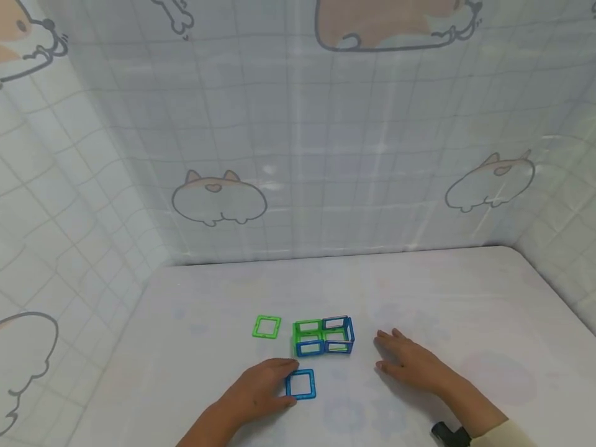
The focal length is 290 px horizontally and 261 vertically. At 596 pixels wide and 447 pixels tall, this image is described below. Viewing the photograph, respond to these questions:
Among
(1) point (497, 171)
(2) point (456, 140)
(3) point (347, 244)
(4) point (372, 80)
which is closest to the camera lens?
(4) point (372, 80)

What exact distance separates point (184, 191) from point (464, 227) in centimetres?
68.9

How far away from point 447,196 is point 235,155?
1.554 feet

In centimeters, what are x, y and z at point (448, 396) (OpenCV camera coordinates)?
(23.1, 29.4, 44.1)

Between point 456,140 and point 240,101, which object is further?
point 456,140

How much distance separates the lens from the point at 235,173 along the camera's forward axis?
586mm

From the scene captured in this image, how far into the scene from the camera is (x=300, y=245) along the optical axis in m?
0.769

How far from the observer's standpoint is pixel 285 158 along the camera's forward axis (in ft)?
1.856

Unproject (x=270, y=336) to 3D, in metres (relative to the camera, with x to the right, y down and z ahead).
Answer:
(-0.060, 0.273, 0.631)

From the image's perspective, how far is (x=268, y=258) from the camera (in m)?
0.828

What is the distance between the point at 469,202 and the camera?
66.9 cm

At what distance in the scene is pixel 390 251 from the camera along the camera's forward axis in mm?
798

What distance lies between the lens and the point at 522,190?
665 millimetres

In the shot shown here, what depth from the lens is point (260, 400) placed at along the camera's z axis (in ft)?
1.495

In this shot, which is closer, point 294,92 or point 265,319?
point 294,92

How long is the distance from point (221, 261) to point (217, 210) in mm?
219

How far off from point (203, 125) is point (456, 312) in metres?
0.662

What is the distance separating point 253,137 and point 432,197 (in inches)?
16.47

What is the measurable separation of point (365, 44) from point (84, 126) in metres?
0.489

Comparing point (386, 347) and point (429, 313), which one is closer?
point (386, 347)

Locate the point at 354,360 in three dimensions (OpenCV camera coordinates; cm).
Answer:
(11.4, 30.4, 57.7)

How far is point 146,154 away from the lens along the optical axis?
56.6 cm

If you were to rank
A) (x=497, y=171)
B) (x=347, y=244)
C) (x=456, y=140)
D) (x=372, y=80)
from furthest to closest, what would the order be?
1. (x=347, y=244)
2. (x=497, y=171)
3. (x=456, y=140)
4. (x=372, y=80)
